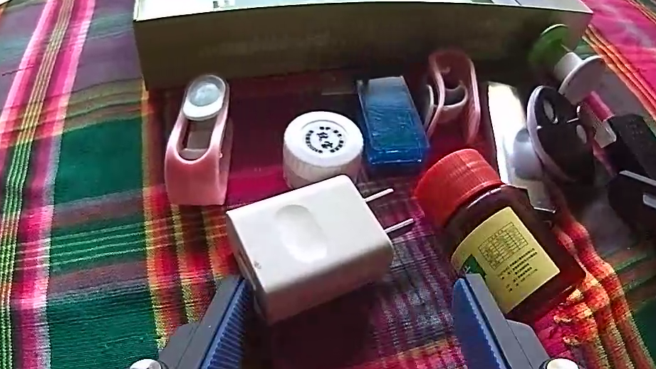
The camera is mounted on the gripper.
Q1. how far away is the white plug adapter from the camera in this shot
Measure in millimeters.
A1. 118

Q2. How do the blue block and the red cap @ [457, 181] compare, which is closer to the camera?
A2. red cap

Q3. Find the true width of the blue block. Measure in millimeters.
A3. 23

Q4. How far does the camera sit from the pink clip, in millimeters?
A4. 141

